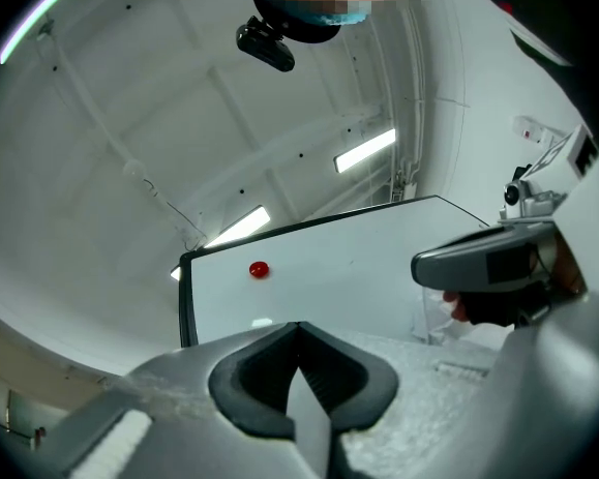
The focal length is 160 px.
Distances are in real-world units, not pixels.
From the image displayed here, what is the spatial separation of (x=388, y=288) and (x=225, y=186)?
7.529 ft

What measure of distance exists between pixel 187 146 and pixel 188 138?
10.5 cm

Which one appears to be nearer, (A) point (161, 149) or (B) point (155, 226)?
(A) point (161, 149)

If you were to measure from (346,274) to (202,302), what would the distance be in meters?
0.216

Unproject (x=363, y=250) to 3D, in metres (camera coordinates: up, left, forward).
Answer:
(-0.022, -0.124, 0.292)

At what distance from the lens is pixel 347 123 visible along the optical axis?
238.7 cm

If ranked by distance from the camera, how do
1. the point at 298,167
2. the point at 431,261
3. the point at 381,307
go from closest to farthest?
1. the point at 431,261
2. the point at 381,307
3. the point at 298,167

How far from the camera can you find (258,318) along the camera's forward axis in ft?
0.572

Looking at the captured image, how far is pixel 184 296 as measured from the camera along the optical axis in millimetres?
183

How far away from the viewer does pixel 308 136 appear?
2.220m

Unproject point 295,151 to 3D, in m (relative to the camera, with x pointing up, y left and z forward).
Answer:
(1.374, 0.056, 2.256)

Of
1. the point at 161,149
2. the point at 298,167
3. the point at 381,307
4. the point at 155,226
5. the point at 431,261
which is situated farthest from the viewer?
the point at 298,167

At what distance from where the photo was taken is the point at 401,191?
10.215 feet

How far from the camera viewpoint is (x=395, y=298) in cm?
20.2

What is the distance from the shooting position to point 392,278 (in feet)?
0.768

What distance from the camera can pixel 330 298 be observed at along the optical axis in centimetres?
20.3

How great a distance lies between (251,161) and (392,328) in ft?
7.719

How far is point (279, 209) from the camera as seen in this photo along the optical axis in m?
2.644

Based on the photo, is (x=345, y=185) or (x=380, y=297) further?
(x=345, y=185)

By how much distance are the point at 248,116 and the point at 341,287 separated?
236.9cm

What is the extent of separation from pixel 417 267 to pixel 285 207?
2.660m

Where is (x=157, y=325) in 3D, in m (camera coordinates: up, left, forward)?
(-1.643, 2.691, 2.102)
